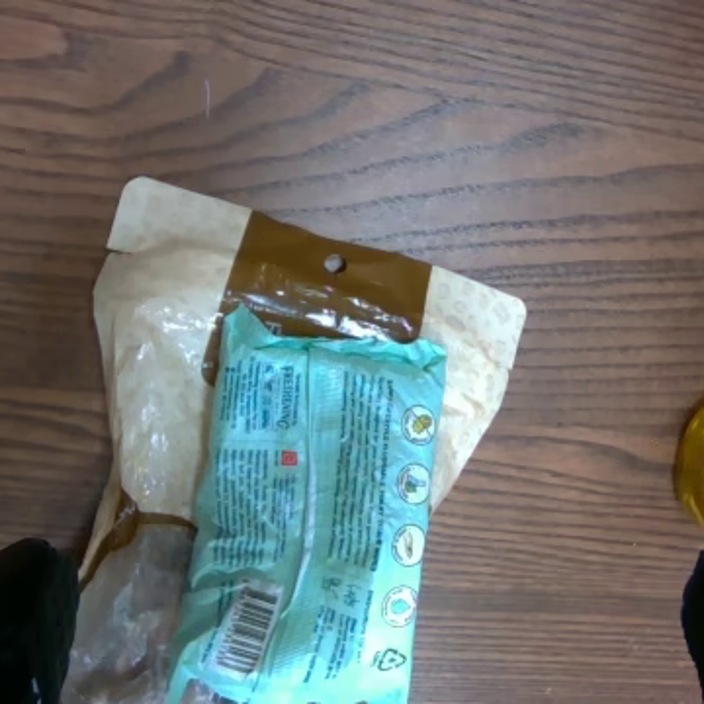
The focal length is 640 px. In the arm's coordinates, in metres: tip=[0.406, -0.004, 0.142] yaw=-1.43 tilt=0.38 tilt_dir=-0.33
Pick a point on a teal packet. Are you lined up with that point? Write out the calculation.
Teal packet: at (323, 421)
Spot straight below the gripper: (308, 419)
Gap right in the picture: about 0.005 m
Gap up in the picture: about -0.001 m
Picture right, in the arm's axes = (cos(yaw), sin(yaw)) = (cos(-1.43), sin(-1.43)) = (0.140, -0.990)
Picture up, in the arm's axes = (-sin(yaw), cos(yaw)) = (0.990, 0.140)
Move = gap right * picture right + gap up * picture up = 0.005 * (0.140, -0.990) + (-0.001) * (0.990, 0.140) = (0.000, -0.005) m
Target = tip + move = (0.406, -0.004) + (0.000, -0.005) = (0.406, -0.009) m
Length of the move = sqrt(0.000^2 + (-0.005)^2) = 0.005 m
Lined up (within 0.02 m)? 0.005 < 0.02, so yes
